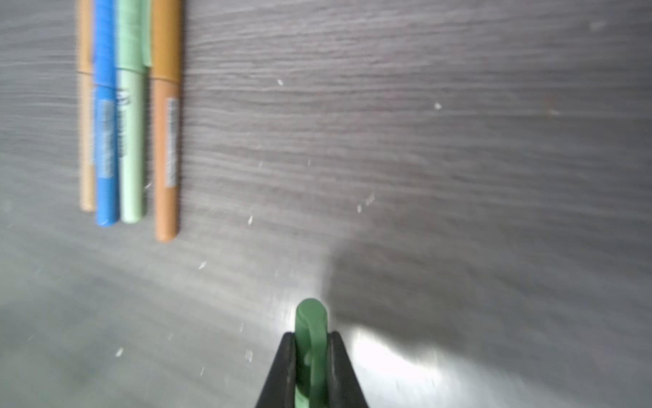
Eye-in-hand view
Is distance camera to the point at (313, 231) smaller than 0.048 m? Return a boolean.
false
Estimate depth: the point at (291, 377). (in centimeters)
Approximately 7 cm.
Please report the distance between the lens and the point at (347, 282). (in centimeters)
11 cm, roughly.
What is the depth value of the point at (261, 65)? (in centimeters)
11 cm.
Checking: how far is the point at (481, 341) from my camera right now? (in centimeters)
The depth is 9 cm.
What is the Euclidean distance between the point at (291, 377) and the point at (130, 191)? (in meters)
It comes to 0.14 m.
